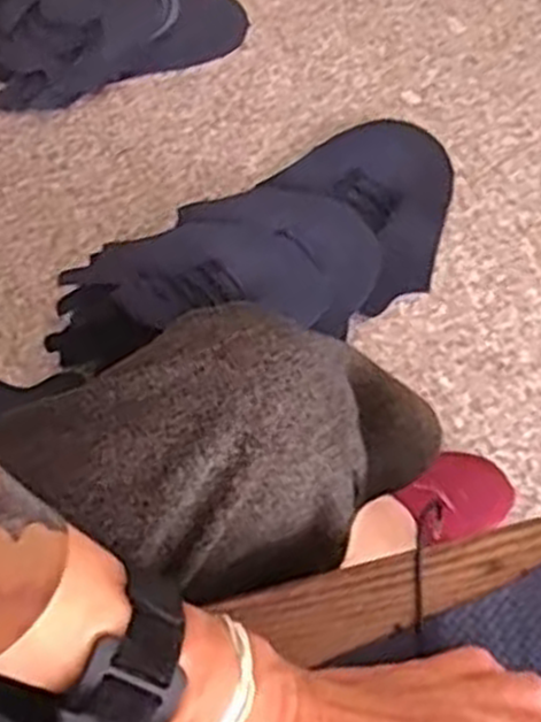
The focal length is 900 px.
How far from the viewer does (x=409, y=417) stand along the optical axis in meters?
0.610

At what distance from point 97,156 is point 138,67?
0.412ft

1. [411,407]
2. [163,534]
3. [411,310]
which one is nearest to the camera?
[163,534]

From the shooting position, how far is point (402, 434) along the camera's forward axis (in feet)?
2.037

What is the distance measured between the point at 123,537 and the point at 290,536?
0.087m

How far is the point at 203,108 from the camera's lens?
994 mm

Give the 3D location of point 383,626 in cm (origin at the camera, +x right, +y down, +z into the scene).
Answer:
(4.7, 11.3, 42.5)

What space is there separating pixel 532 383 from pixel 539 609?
1.670 ft

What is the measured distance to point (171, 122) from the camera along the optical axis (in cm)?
98.4

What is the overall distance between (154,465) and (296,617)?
0.094 m

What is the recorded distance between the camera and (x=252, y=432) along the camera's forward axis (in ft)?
1.323

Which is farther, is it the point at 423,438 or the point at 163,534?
the point at 423,438

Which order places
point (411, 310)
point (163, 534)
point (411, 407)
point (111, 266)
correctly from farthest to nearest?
point (411, 310) > point (111, 266) > point (411, 407) > point (163, 534)

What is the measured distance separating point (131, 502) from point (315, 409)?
0.092 metres

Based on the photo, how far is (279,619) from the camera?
422 millimetres

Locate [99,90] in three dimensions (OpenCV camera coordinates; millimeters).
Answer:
(-194, -307, 975)

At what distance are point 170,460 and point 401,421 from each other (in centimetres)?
24.3

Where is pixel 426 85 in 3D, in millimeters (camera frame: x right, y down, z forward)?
(180, -319, 1036)

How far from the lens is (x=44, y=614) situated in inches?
12.35

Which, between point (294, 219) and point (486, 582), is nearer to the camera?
point (486, 582)

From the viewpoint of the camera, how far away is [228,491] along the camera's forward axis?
1.326 ft

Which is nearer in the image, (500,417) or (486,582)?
(486,582)

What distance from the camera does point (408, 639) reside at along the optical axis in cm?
41.6
